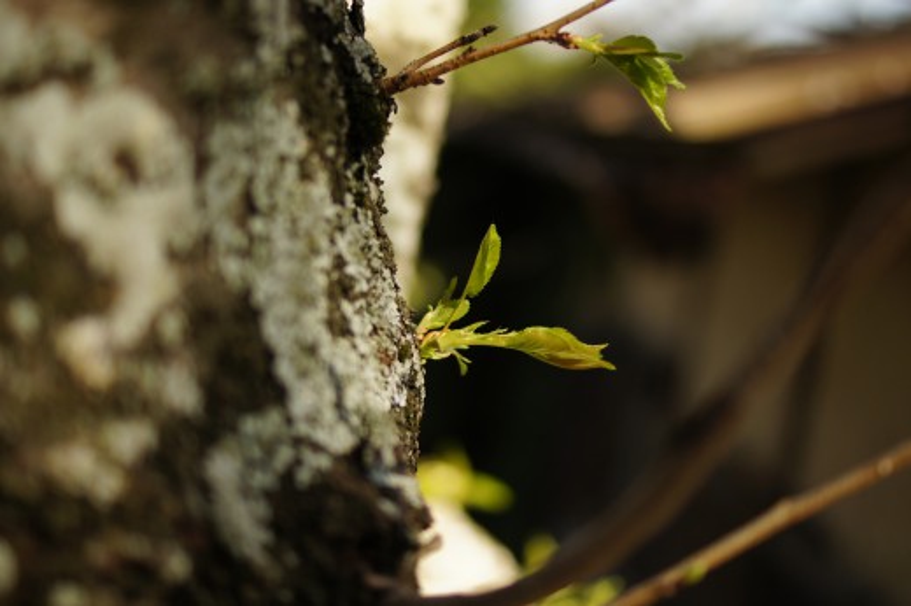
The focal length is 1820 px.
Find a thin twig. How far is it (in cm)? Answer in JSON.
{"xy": [451, 48], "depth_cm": 41.2}
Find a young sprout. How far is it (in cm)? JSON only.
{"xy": [503, 338], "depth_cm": 42.1}
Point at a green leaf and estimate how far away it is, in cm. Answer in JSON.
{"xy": [552, 347], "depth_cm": 42.1}
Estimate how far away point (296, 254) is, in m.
0.377
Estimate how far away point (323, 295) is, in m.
0.384
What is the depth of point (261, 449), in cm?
36.4
